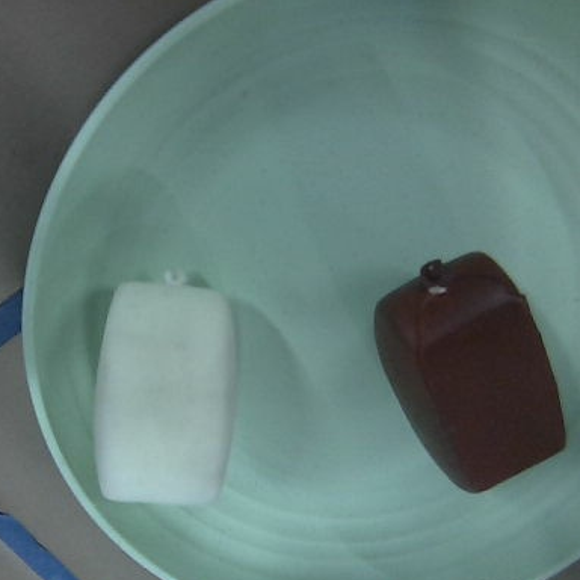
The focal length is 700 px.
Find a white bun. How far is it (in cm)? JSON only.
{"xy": [165, 391], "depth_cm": 17.9}
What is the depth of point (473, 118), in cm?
19.3
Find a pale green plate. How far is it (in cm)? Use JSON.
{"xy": [328, 178], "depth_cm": 19.8}
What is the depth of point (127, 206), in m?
0.194
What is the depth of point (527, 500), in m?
0.231
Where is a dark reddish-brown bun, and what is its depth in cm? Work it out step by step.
Pixel: (473, 388)
Edge pixels: (421, 268), (522, 471)
Apparent span = √((522 - 421)² + (471 - 268)²) = 227 px
Physical span ≈ 6.1 cm
Distance = focal length × physical span / apparent span = 700 × 6.1 / 227 = 18.8 cm
